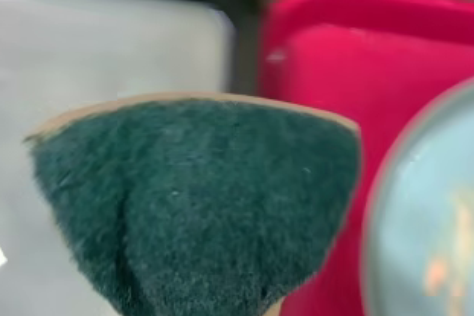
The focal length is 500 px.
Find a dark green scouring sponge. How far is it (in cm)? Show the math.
Pixel: (195, 187)
Edges: (72, 120), (307, 279)
Span in pixels = sqrt((307 - 72)**2 + (279 - 120)**2) = 284 px
Real span ~ 4.7 cm
Depth = focal length * real span / span in pixels = 500 * 4.7 / 284 = 8.3 cm
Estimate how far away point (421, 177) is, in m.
0.234
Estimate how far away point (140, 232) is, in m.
0.080
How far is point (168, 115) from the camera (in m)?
0.081
